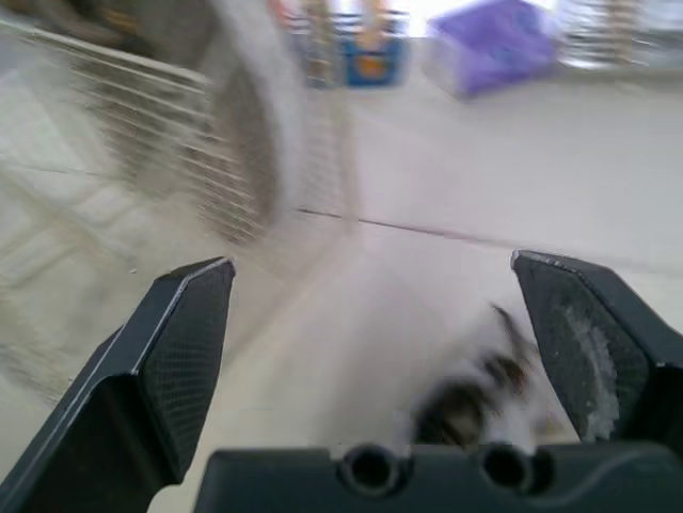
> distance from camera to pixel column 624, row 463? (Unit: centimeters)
~4.8cm.
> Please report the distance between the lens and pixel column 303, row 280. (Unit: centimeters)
~34.7cm.
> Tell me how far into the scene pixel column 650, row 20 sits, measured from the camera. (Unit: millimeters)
~400mm.
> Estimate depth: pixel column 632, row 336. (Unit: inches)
~2.4in.
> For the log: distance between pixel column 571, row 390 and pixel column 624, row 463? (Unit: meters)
~0.031m.
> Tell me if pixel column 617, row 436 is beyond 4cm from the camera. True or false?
True.
